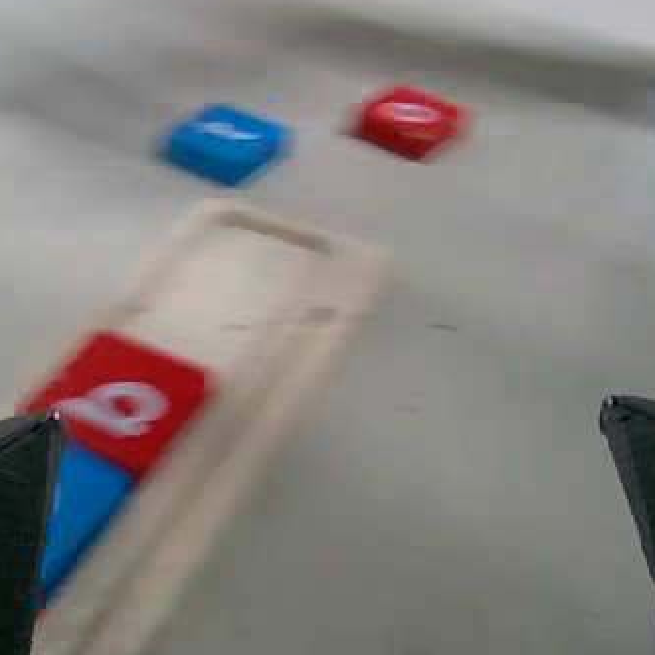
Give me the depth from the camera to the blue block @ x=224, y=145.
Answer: It's roughly 24.2cm from the lens.
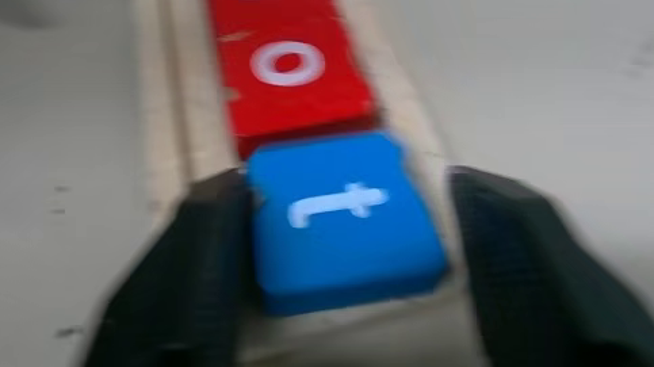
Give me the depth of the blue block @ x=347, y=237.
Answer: It's roughly 9.2cm from the lens.
